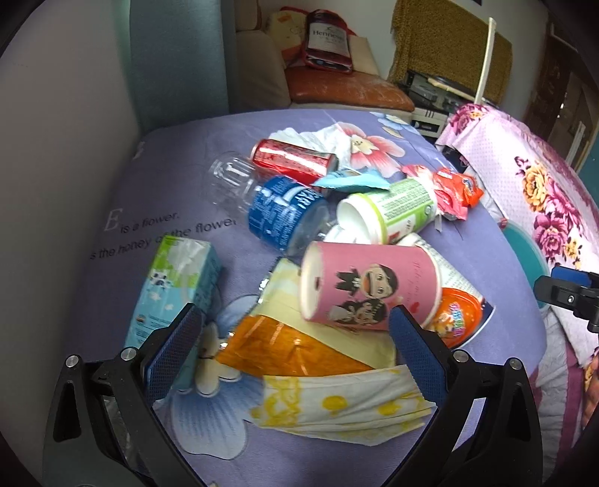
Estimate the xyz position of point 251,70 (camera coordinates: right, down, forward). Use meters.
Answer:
(-0.160, -0.662, 0.689)

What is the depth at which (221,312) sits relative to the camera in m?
0.185

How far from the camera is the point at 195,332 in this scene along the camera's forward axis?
9.8 centimetres

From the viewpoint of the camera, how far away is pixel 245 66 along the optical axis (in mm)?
666

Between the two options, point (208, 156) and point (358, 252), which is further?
point (208, 156)

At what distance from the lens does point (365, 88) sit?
861 mm

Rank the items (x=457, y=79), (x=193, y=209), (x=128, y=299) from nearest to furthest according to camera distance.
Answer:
(x=128, y=299), (x=193, y=209), (x=457, y=79)

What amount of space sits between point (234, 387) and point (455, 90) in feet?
5.631

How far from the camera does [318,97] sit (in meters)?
0.831

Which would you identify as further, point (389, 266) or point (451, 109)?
point (451, 109)

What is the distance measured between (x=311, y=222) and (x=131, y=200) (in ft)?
0.862

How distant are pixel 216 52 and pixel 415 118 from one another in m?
1.294

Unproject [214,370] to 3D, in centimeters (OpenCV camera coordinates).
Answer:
(-6.3, 10.2, 15.6)

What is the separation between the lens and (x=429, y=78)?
96.6cm

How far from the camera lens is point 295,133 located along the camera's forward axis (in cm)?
32.3

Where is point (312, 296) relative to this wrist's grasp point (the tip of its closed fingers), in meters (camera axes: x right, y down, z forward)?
(0.013, 0.001, 0.022)

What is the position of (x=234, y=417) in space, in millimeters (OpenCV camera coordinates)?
(-45, 133, 135)

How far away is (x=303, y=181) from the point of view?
0.238 m

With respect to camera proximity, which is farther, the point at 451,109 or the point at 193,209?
the point at 451,109

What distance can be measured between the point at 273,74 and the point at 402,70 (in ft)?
3.297

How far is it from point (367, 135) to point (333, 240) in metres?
0.304

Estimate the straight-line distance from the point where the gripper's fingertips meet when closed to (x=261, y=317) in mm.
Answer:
46

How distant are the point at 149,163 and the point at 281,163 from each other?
0.799 feet

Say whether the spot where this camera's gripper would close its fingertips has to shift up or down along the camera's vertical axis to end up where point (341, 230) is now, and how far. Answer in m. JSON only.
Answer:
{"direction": "up", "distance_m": 0.046}

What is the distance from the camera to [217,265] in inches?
7.77

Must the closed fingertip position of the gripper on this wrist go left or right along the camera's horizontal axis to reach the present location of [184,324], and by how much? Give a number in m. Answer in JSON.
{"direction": "left", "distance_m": 0.047}

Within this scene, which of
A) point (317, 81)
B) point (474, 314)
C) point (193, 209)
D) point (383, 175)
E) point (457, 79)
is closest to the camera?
point (474, 314)
